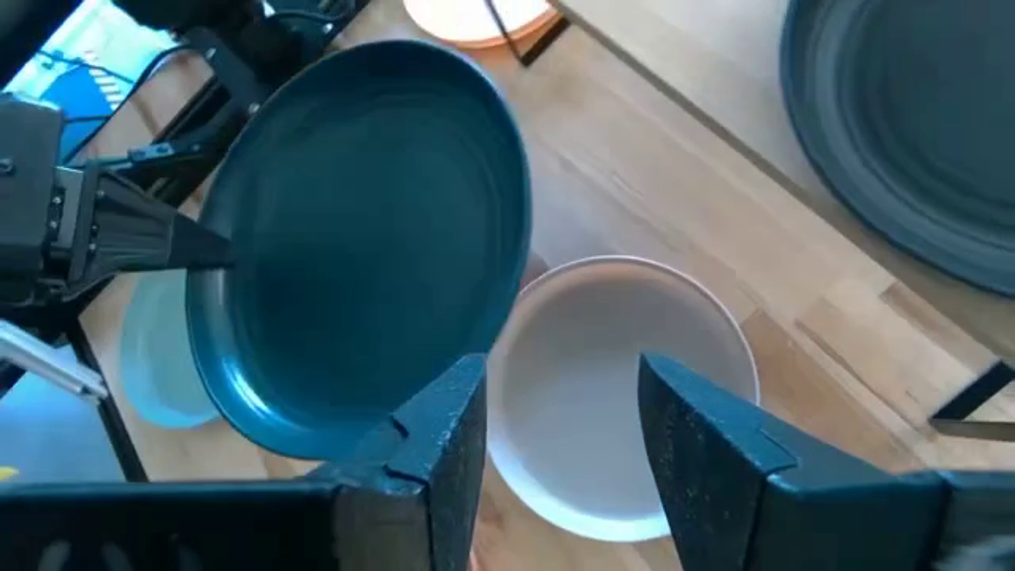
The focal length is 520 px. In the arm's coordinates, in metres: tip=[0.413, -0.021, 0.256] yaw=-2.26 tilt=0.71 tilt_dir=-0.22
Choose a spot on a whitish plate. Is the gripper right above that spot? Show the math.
Whitish plate: pixel (624, 395)
Spot straight below the gripper: (672, 411)
Offset right in the picture ≈ -0.031 m
Offset up in the picture ≈ 0.011 m
Picture right, in the arm's axes = (cos(yaw), sin(yaw)) = (cos(-2.26), sin(-2.26)) = (-0.636, -0.772)
Picture up, in the arm's axes = (-sin(yaw), cos(yaw)) = (0.772, -0.636)
Move = offset right * picture right + offset up * picture up = -0.031 * (-0.636, -0.772) + 0.011 * (0.772, -0.636) = (0.028, 0.017) m
Target = tip + move = (0.413, -0.021) + (0.028, 0.017) = (0.441, -0.004) m
Length of the move = sqrt(0.028^2 + 0.017^2) = 0.033 m
Lined up (within 0.02 m)? 0.033 >= 0.02, so no
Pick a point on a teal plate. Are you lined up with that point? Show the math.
Teal plate: pixel (365, 252)
Spot straight below the gripper: (672, 411)
Offset right in the picture ≈ -0.133 m
Offset up in the picture ≈ 0.075 m
Picture right, in the arm's axes = (cos(yaw), sin(yaw)) = (cos(-2.26), sin(-2.26)) = (-0.636, -0.772)
Picture up, in the arm's axes = (-sin(yaw), cos(yaw)) = (0.772, -0.636)
Move = offset right * picture right + offset up * picture up = -0.133 * (-0.636, -0.772) + 0.075 * (0.772, -0.636) = (0.142, 0.055) m
Target = tip + move = (0.413, -0.021) + (0.142, 0.055) = (0.555, 0.034) m
Length of the move = sqrt(0.142^2 + 0.055^2) = 0.152 m
Lined up (within 0.02 m)? 0.152 >= 0.02, so no
